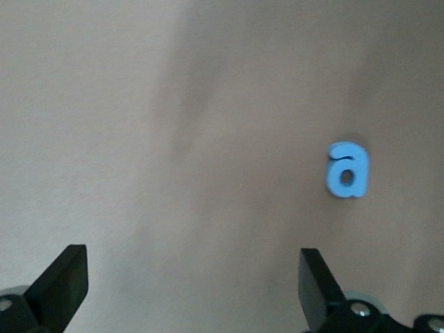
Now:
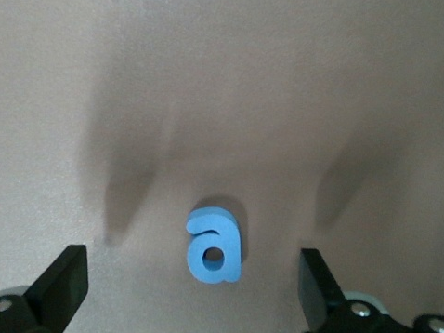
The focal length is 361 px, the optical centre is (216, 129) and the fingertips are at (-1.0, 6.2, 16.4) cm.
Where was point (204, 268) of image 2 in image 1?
[340, 186]
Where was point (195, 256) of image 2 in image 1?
[335, 176]
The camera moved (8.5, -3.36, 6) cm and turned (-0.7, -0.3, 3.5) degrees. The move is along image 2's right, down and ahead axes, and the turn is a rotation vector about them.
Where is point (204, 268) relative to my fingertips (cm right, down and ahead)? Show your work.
Match in image 1: (340, 186)
Lens distortion: small
Corrected for the turn = (340, 186) rotated by (0.7, 0.3, -3.5) degrees = (345, 174)
Shift in x = 345 - 204 = 141 px
Pixels from centre = 345 - 216 = 129 px
Depth = (focal length × move right - pixels from centre × move ahead) / shift = (361 × 8.5 - 129 × 6) / 141 = (3068.5 - 774) / 141 = 2294.5 / 141 = 16.3 cm
Right of the camera = (x - centre x) × depth / focal length = (204 - 216) × 16.3 / 361 = -0.5 cm
Down from the camera = (y - centre y) × depth / focal length = (268 - 129) × 16.3 / 361 = 6.3 cm
From the fingertips = (right, down, depth) - fingertips = (-0.5, 6.3, 16.3) - (-1.0, 6.2, 16.4) = (0.5, 0.1, -0.1) cm
Is that point where the fingertips would close? yes
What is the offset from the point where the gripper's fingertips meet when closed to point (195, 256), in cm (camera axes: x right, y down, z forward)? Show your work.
Match in image 1: (335, 176)
Lens distortion: small
Corrected for the turn = (335, 176) rotated by (0.7, 0.3, -3.5) degrees = (339, 164)
Shift in x = 339 - 195 = 144 px
Pixels from centre = 339 - 216 = 123 px
Depth = (focal length × move right - pixels from centre × move ahead) / shift = (361 × 8.5 - 123 × 6) / 144 = (3068.5 - 738) / 144 = 2330.5 / 144 = 16.2 cm
Right of the camera = (x - centre x) × depth / focal length = (195 - 216) × 16.2 / 361 = -0.9 cm
Down from the camera = (y - centre y) × depth / focal length = (256 - 129) × 16.2 / 361 = 5.7 cm
From the fingertips = (right, down, depth) - fingertips = (-0.9, 5.7, 16.2) - (-1.0, 6.2, 16.4) = (0.1, -0.5, -0.2) cm
Is that point where the fingertips would close? yes
